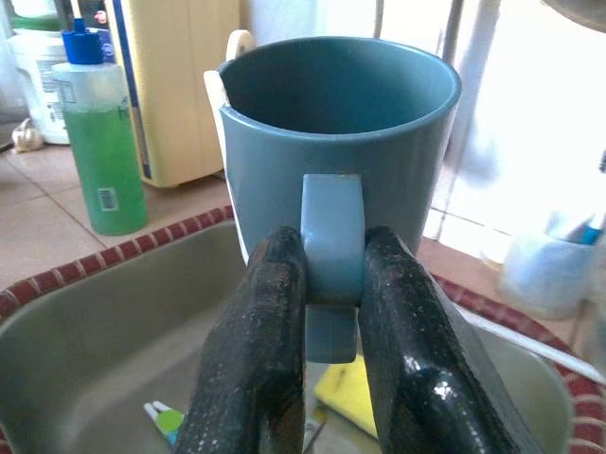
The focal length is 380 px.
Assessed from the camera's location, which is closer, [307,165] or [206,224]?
[307,165]

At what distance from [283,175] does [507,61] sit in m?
0.319

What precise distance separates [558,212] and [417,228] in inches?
10.72

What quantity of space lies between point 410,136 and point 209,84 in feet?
0.217

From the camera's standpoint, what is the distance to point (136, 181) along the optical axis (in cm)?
40.2

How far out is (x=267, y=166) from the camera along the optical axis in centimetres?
10.5

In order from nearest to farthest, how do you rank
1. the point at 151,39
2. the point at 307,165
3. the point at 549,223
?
the point at 307,165, the point at 549,223, the point at 151,39

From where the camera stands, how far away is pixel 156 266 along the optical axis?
41.9 centimetres

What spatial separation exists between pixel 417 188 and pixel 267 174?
0.046 m

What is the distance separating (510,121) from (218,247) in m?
0.341

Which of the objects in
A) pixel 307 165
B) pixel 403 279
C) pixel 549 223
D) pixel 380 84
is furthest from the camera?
pixel 549 223

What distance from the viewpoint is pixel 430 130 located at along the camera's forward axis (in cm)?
10.2

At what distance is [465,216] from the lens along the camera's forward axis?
15.75 inches

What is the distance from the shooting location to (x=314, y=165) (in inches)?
3.87

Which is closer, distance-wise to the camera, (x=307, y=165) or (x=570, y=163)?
(x=307, y=165)

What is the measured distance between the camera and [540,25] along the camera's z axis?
0.306 metres

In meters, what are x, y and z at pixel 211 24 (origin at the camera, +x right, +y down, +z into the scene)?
(-0.106, -0.233, 0.445)

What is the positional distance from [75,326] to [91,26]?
329 millimetres

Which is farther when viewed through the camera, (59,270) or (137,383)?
(137,383)

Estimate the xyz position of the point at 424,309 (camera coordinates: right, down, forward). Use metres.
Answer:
(0.020, 0.014, 0.062)

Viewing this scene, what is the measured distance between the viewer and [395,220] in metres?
0.118

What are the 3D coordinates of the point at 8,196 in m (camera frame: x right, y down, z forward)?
(-0.358, -0.031, 0.463)

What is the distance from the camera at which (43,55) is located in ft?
1.888
